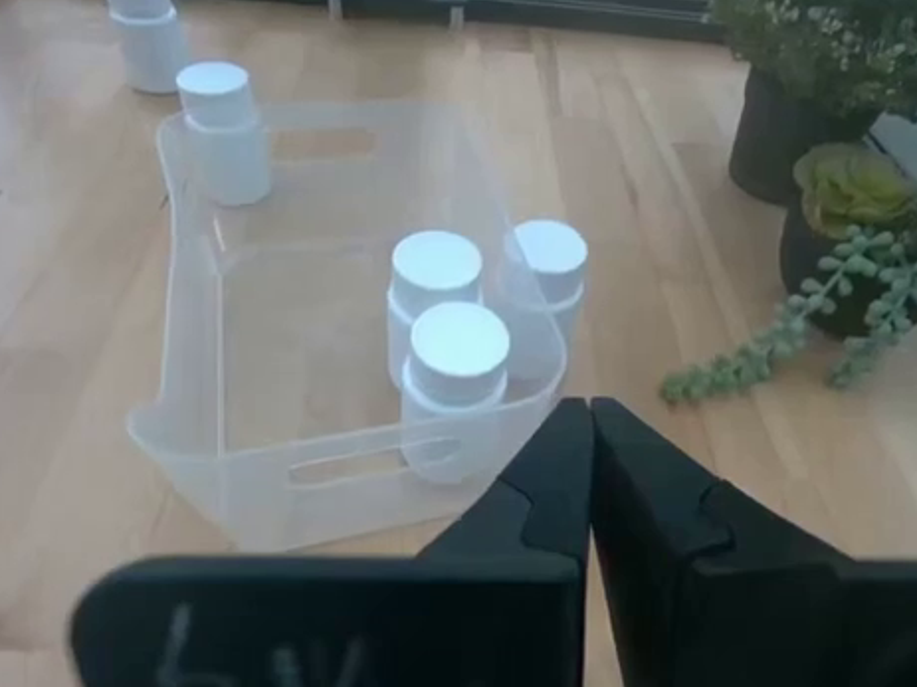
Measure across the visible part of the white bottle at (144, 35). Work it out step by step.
True span ≈ 3.9 cm
Endpoints: (119, 42), (178, 26)
Span in the image = √((178 - 119)² + (42 - 26)²) = 61 px
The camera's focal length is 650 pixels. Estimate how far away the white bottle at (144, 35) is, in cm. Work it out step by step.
Depth = focal length × true span / span in the image = 650 × 3.9 / 61 = 41.6 cm
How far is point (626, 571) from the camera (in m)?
0.081
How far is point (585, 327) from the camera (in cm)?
34.7
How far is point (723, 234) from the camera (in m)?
0.421
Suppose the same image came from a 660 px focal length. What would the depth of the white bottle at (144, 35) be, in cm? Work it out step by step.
Depth = focal length × true span / span in the image = 660 × 3.9 / 61 = 42.2 cm
